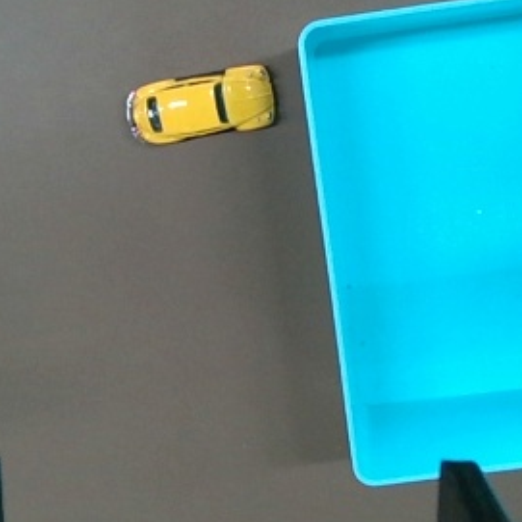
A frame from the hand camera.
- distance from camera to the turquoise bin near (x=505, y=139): 56.5 centimeters
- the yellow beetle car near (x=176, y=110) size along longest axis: 11.0 centimeters
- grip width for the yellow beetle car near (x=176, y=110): 4.4 centimeters
